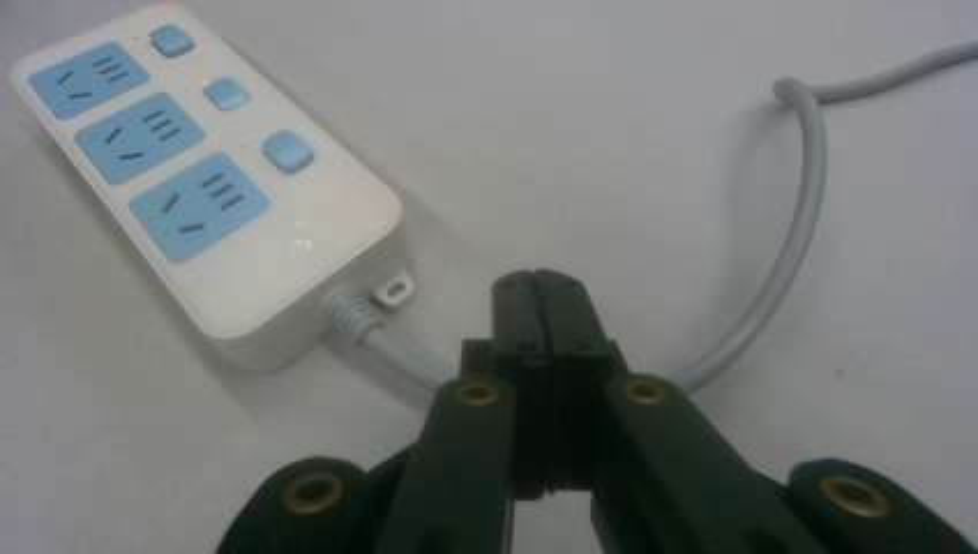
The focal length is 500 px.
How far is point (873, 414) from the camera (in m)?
0.162
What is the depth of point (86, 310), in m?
0.172
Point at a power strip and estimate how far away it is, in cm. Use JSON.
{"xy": [257, 213], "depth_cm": 15.9}
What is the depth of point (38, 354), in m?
0.164
